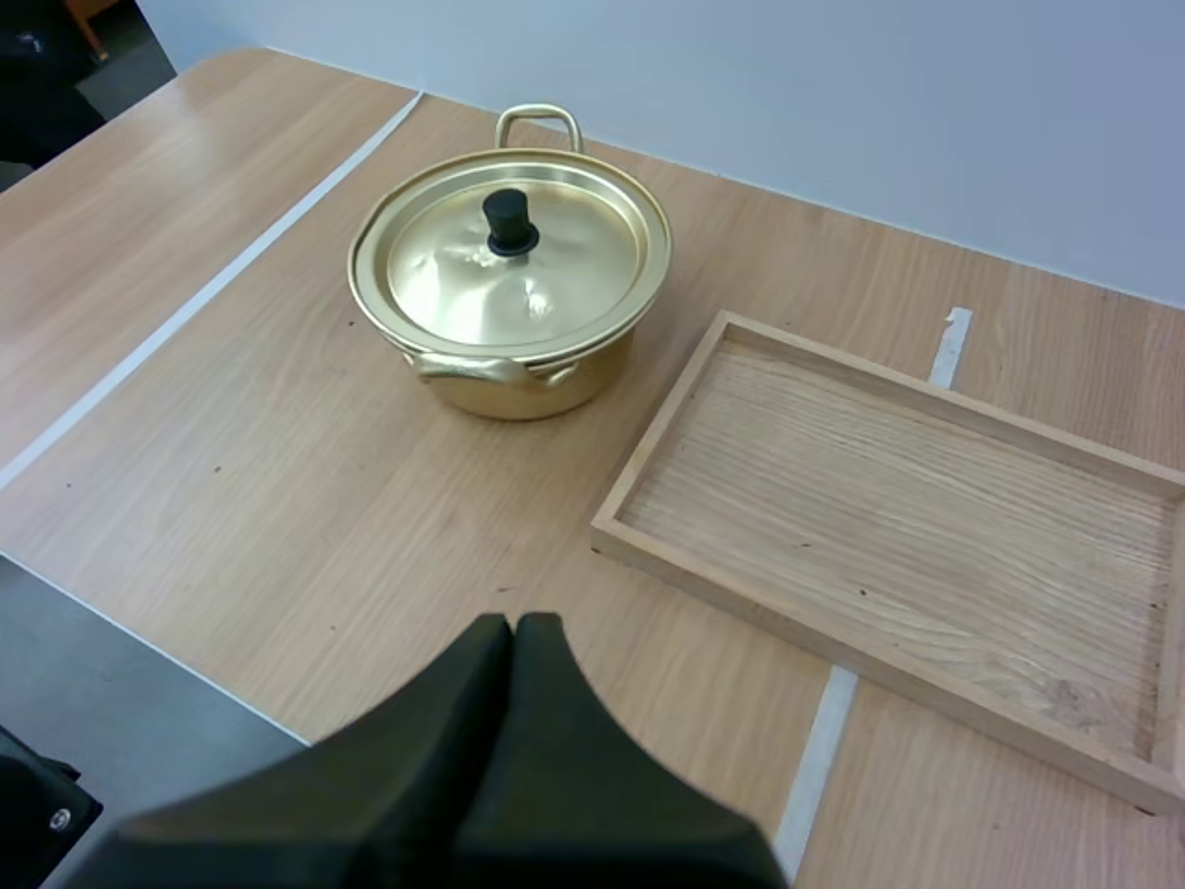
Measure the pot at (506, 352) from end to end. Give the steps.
Actual span ≈ 16.5 cm
Endpoints: (432, 169), (617, 378)
Span in pixels = √((617 − 432)² + (378 − 169)²) = 279 px
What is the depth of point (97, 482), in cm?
39.4
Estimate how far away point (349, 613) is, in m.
0.347
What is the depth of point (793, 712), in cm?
31.6
